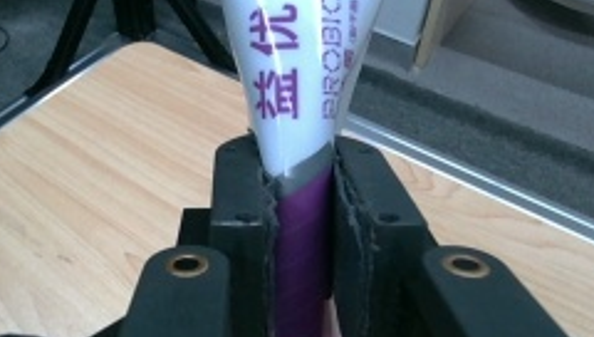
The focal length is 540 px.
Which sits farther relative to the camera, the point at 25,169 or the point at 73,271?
the point at 25,169

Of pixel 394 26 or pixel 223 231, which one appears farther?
pixel 394 26

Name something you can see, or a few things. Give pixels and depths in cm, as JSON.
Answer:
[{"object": "sachet", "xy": [305, 11], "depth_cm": 8.3}]

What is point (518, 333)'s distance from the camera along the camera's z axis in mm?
61

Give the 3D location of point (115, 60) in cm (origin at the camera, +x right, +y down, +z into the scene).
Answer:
(-16.4, -9.7, 46.7)

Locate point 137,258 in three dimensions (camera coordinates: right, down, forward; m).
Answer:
(-0.101, 0.057, 0.333)

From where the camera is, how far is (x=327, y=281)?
0.313 feet

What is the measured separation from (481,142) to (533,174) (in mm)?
133

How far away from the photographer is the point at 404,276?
0.078m

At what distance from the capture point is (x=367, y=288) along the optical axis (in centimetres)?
7.8

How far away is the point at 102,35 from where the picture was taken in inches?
58.94

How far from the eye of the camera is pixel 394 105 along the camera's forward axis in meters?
1.385

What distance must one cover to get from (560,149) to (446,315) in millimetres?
1370

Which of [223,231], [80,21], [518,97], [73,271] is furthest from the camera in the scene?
[518,97]

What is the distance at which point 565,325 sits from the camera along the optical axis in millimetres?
331

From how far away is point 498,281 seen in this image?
6.9cm

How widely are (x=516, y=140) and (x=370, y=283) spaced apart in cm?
134.2

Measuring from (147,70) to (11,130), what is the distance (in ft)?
0.403
